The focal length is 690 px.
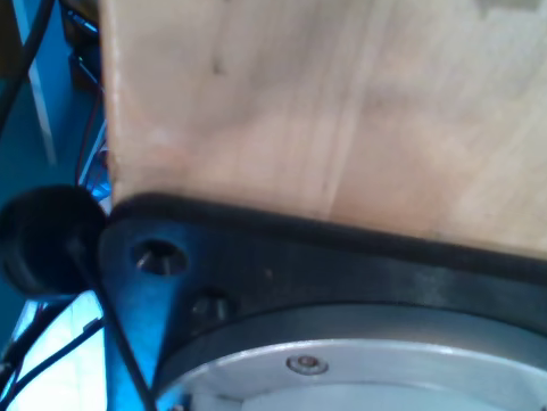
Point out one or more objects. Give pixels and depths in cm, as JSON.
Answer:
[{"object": "round silver flange", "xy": [391, 397], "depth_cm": 14.0}]

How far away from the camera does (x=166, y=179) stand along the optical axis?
122 millimetres

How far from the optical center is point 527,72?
10.0 centimetres

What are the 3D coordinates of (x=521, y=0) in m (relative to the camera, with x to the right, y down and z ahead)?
(0.032, -0.027, 0.093)

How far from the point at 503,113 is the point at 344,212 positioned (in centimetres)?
3.2

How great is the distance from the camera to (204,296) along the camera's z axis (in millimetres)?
137

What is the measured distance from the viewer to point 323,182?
0.119 meters

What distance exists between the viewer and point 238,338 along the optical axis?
142mm

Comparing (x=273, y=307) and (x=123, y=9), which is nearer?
(x=123, y=9)

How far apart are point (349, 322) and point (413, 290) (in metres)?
0.014

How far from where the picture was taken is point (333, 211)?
124mm

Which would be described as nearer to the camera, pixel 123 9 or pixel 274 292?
pixel 123 9

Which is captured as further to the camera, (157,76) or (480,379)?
(480,379)

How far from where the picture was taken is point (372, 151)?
0.371ft

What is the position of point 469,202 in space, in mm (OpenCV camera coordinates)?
(33, -1, 119)

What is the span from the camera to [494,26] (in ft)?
0.313

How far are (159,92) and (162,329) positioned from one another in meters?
0.059

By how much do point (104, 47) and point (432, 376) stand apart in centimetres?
9.0
